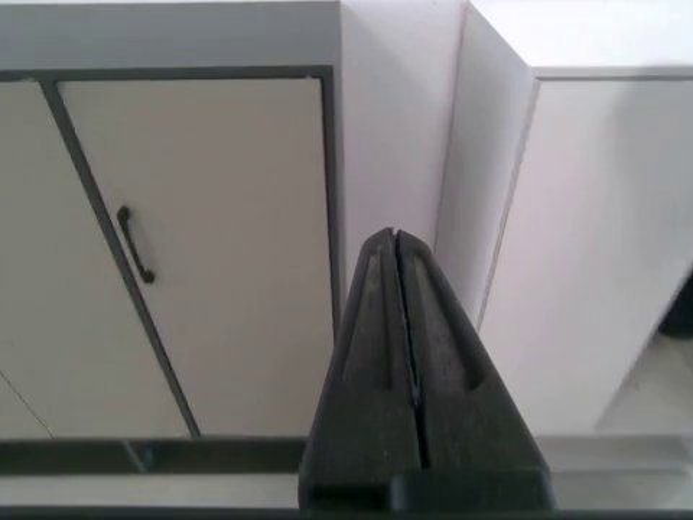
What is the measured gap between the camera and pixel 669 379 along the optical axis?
89.1 cm

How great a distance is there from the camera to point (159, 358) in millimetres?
663

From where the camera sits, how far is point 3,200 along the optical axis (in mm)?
502

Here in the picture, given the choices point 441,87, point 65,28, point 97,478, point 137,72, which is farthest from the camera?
point 97,478

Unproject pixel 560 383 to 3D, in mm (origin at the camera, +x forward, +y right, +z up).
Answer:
(710, 322, -186)

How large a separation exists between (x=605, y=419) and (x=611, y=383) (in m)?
0.17

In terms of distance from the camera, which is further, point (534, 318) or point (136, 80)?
point (534, 318)

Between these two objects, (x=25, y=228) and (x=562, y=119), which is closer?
(x=562, y=119)

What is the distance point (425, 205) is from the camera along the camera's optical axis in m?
0.83

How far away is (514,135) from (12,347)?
0.70m

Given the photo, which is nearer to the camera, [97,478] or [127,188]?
[127,188]

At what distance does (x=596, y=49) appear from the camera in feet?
1.38

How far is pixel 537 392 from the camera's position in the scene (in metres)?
0.72

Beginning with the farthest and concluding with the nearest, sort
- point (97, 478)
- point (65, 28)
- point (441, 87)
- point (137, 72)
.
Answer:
point (97, 478) → point (441, 87) → point (65, 28) → point (137, 72)

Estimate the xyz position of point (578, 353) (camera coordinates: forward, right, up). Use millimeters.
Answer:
(660, 323, -130)

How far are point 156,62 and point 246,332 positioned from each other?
339 mm

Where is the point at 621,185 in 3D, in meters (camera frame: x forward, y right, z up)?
(0.475, 0.276, 0.075)

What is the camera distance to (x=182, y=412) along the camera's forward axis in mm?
755

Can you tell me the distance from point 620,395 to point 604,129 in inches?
24.90

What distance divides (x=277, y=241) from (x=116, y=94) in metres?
0.20

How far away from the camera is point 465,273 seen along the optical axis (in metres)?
0.65

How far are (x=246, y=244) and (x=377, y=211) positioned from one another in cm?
35.4

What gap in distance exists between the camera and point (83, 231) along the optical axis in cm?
52.2
